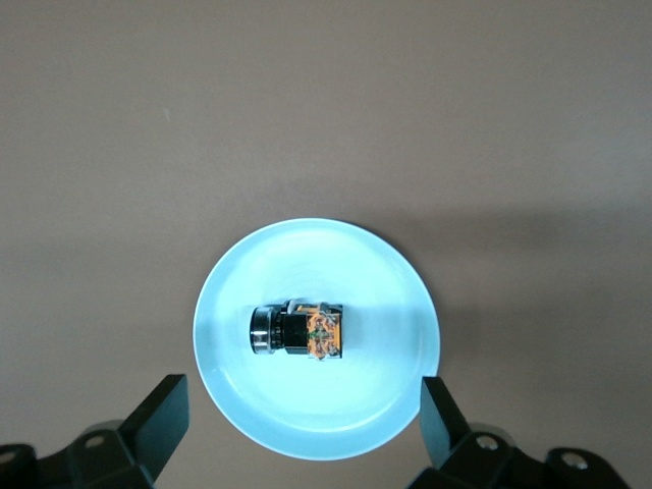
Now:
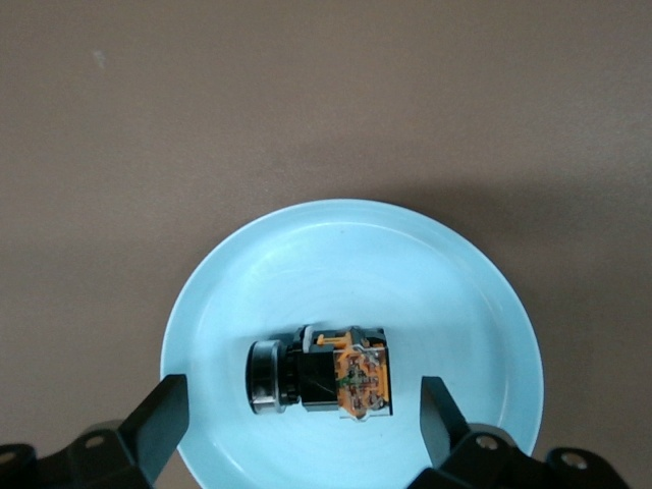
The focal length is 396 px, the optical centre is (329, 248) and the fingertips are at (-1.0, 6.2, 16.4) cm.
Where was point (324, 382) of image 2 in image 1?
[299, 334]
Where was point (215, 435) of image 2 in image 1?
[225, 370]
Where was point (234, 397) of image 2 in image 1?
[240, 344]
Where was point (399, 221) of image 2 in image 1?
[358, 236]
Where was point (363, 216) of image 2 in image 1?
[334, 230]
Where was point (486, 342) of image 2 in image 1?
[409, 319]
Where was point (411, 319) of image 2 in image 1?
[361, 300]
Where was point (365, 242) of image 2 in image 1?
[335, 247]
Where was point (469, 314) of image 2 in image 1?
[399, 300]
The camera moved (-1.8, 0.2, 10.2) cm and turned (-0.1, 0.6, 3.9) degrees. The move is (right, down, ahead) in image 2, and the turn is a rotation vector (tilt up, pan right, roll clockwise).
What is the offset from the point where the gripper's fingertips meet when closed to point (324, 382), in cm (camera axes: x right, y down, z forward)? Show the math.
Match in image 1: (299, 334)
Lens distortion: small
Without the rotation = (299, 334) rotated by (0.1, -0.6, -3.9) degrees = (301, 335)
Disparity in y = 335 - 382 = -47 px
Pixels from centre = 335 - 248 = 87 px
Depth = (focal length × move down - pixels from centre × move ahead) / disparity = (396 × 0.2 - 87 × 10.2) / (-47) = (79.2 - 887.4) / (-47) = -808.2 / (-47) = 17.2 cm
Right of the camera = (x - centre x) × depth / focal length = (324 - 329) × 17.2 / 396 = -0.2 cm
Down from the camera = (y - centre y) × depth / focal length = (382 - 248) × 17.2 / 396 = 5.8 cm
From the fingertips = (right, down, depth) - fingertips = (-0.2, 5.8, 17.2) - (-1.0, 6.2, 16.4) = (0.8, -0.4, 0.8) cm
Would the fingertips close on that exact spot? maybe
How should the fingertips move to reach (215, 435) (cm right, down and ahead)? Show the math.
Match in image 1: (225, 370)
Lens distortion: small
Without the rotation = (225, 370) rotated by (0.1, -0.6, -3.9) degrees = (229, 377)
Disparity in y = 377 - 435 = -58 px
Pixels from centre = 377 - 248 = 129 px
Depth = (focal length × move down - pixels from centre × move ahead) / disparity = (396 × 0.2 - 129 × 10.2) / (-58) = (79.2 - 1315.8) / (-58) = -1236.6 / (-58) = 21.3 cm
Right of the camera = (x - centre x) × depth / focal length = (215 - 329) × 21.3 / 396 = -6.1 cm
Down from the camera = (y - centre y) × depth / focal length = (435 - 248) × 21.3 / 396 = 10.1 cm
From the fingertips = (right, down, depth) - fingertips = (-6.1, 10.1, 21.3) - (-1.0, 6.2, 16.4) = (-5.1, 3.9, 4.9) cm
Would the fingertips close on that exact spot? no
